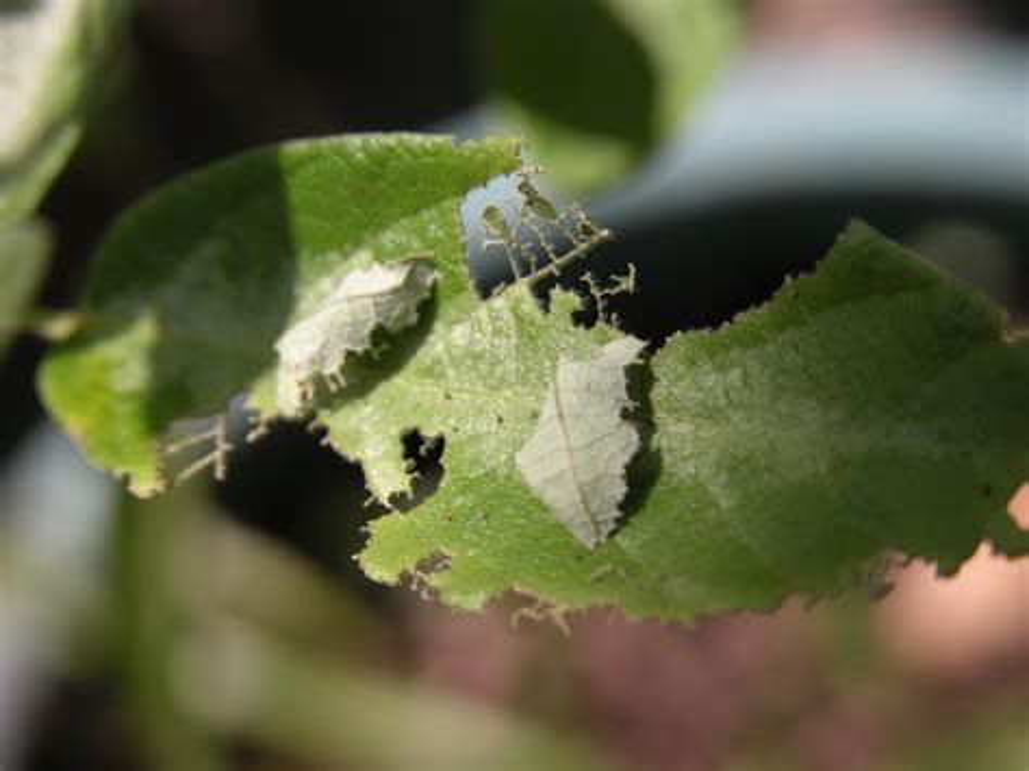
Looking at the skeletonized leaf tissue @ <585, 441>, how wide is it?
7 millimetres
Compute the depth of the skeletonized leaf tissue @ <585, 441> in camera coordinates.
136 millimetres
